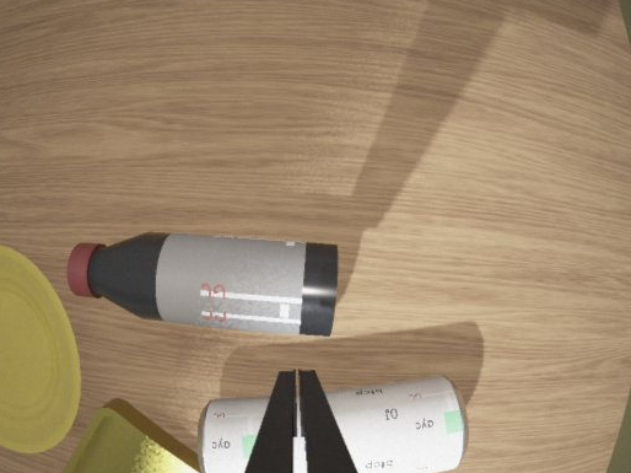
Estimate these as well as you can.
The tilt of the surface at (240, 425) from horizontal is 49°.
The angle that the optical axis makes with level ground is 87°.
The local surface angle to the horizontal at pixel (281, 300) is 10°.
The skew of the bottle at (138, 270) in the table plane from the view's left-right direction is 4°.
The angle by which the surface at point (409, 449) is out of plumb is 84°.
